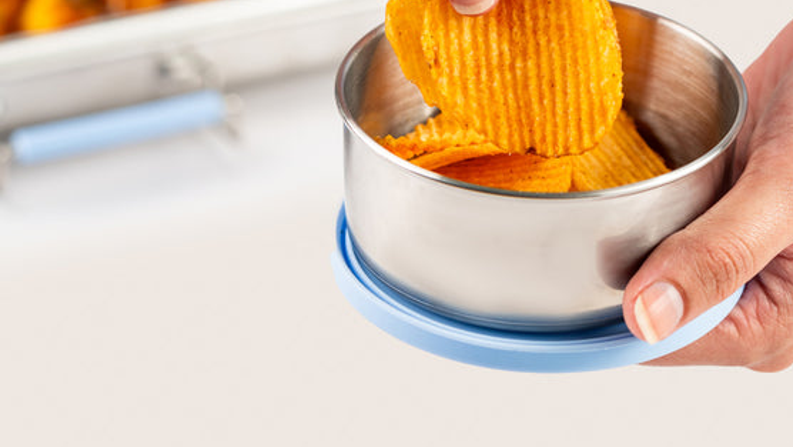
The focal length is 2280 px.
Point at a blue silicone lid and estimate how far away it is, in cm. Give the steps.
Pixel: (501, 342)
Endpoints: (347, 299), (706, 333)
Apparent size = sqrt((706 - 347)^2 + (333 - 299)^2) = 361 px
True size: about 8.9 cm
Depth = focal length * true size / apparent size = 2280 * 8.9 / 361 = 56.2 cm
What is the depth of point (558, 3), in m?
0.571
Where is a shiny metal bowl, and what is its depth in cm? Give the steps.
Pixel: (535, 229)
Endpoints: (352, 237), (738, 132)
Apparent size = sqrt((738 - 352)^2 + (237 - 132)^2) = 400 px
True size: about 9.7 cm
Depth = focal length * true size / apparent size = 2280 * 9.7 / 400 = 55.3 cm
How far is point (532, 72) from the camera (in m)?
0.564
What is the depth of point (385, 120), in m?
0.616
